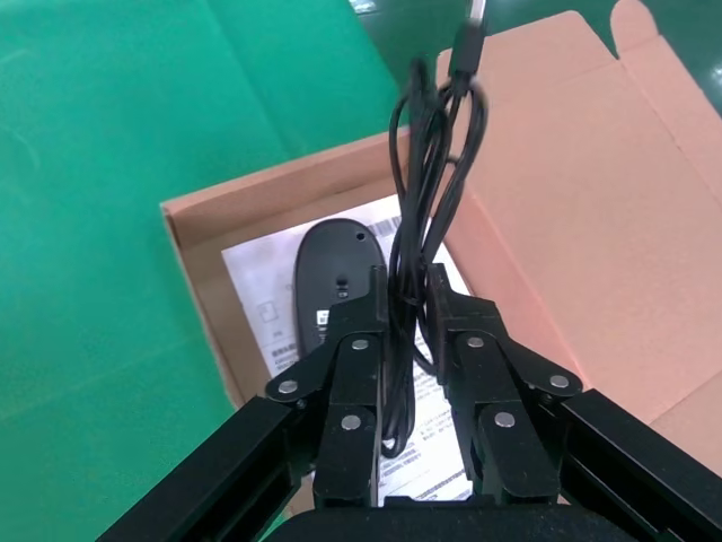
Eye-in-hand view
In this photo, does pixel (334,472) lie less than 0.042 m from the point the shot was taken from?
nope
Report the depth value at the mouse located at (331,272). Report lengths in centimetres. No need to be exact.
It's roughly 30 cm from the lens.
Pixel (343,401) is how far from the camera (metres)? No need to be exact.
0.09 m from the camera.
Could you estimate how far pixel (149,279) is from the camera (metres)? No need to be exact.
The depth is 0.31 m.
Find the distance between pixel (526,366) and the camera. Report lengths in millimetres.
I'd estimate 106 mm.
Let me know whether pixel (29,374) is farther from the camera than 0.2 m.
yep
